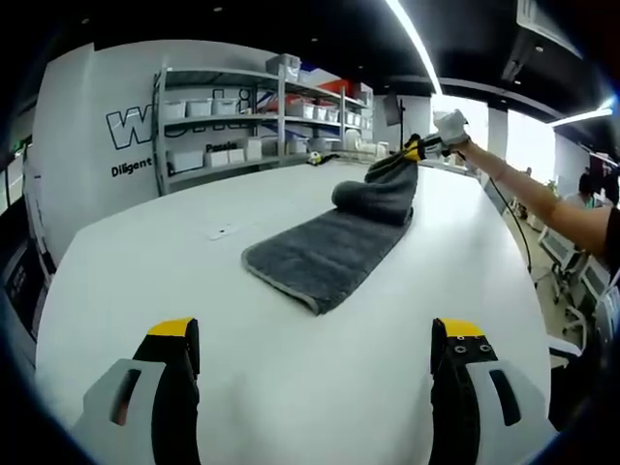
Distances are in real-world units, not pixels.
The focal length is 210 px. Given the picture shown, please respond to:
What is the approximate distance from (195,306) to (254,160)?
2.449 metres

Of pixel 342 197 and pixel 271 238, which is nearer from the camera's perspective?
pixel 271 238

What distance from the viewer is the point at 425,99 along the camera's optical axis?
4.406 metres

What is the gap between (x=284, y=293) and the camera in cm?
23.5

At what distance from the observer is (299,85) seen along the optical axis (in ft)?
8.028

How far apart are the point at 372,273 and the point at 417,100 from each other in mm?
6551

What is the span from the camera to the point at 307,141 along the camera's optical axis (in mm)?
3239

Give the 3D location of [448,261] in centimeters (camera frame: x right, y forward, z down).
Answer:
(22.1, 28.5, 4.8)

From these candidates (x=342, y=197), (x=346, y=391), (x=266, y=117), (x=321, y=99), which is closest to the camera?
(x=346, y=391)

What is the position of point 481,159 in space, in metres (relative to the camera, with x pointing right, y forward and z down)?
(0.376, 0.324, -0.163)

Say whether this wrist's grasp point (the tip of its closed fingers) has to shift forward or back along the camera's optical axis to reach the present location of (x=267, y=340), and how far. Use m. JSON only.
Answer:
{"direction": "forward", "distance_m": 0.048}

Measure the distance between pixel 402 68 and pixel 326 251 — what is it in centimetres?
526.1

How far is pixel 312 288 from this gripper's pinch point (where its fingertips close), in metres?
0.108

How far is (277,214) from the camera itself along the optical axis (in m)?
0.476

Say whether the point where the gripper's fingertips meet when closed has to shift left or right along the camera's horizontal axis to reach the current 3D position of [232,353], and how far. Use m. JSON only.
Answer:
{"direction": "left", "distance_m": 0.072}

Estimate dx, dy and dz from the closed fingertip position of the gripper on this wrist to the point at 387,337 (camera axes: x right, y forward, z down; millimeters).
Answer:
(73, 47, 52)

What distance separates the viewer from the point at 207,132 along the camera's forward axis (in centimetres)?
217.7

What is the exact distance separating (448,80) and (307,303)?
228.49 inches

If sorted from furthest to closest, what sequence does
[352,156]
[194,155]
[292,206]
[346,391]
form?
1. [194,155]
2. [352,156]
3. [292,206]
4. [346,391]

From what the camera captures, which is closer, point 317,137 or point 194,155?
point 194,155

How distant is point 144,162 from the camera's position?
5.345 feet

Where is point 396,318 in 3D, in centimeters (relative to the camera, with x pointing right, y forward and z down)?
(8.8, 19.3, 9.2)

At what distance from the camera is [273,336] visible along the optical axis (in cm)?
17.6

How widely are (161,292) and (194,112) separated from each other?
7.288ft

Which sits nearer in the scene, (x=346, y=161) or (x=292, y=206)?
(x=292, y=206)

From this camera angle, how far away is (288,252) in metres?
0.307

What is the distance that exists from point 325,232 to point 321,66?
14.844 feet
